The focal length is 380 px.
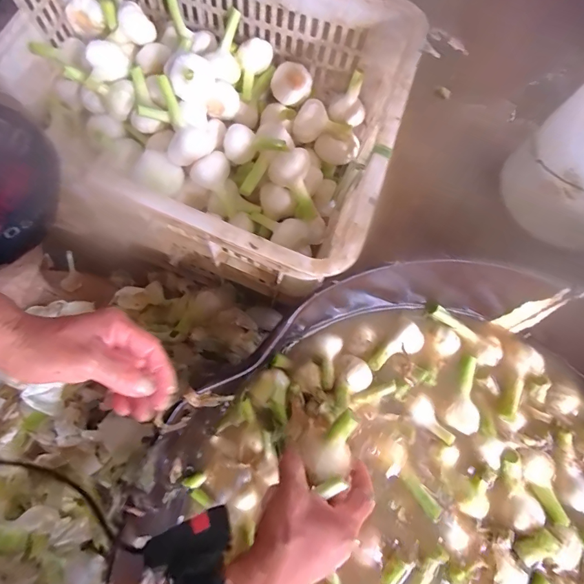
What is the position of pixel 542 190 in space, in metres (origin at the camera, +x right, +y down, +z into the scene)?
(0.387, -0.161, 0.612)

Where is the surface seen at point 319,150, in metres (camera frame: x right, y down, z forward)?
(0.040, -0.216, 0.556)

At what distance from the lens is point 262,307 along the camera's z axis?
0.580 m

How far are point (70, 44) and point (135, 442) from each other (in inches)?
22.47

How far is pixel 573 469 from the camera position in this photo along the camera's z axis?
0.489 metres

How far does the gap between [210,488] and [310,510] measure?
16.9 centimetres

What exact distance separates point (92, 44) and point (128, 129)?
115mm

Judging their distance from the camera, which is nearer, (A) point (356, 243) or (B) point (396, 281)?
(A) point (356, 243)

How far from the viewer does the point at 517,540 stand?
473mm

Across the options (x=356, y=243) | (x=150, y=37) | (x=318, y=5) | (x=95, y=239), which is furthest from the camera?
(x=95, y=239)

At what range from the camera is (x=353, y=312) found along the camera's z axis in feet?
1.624

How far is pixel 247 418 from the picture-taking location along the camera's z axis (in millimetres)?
465

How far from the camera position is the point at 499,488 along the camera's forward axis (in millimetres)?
481

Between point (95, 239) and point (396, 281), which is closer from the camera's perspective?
point (396, 281)

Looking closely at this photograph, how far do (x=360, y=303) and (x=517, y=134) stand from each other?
539mm

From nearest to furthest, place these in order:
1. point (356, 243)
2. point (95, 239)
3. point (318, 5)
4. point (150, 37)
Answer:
point (356, 243)
point (318, 5)
point (150, 37)
point (95, 239)

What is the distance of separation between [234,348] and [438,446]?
0.921 feet

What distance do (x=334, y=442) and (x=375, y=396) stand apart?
114 millimetres

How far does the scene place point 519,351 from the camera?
0.508 m

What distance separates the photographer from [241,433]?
0.464 metres

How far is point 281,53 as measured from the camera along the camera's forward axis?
1.713 ft

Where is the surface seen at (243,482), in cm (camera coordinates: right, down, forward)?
(-5.8, 21.3, 45.3)
